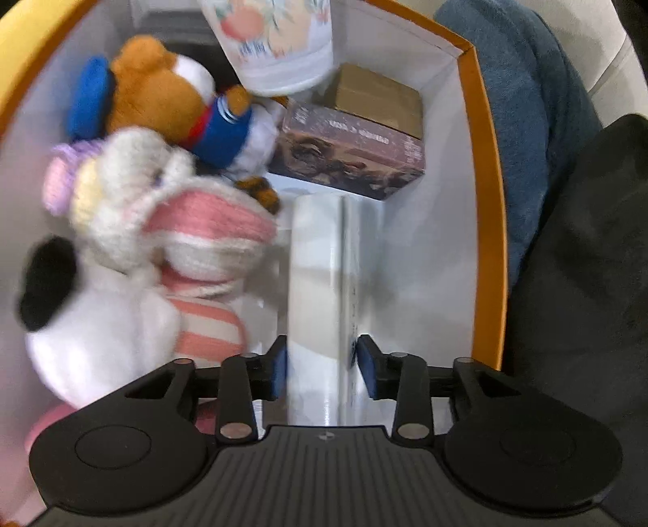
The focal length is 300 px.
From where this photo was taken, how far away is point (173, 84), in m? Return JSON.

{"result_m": 0.114}

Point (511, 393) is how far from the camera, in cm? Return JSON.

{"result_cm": 7.0}

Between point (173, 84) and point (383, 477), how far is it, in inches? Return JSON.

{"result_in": 6.8}

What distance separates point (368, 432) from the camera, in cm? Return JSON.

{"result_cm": 6.1}

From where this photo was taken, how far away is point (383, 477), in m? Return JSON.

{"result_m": 0.045}

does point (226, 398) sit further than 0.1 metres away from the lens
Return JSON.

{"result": false}

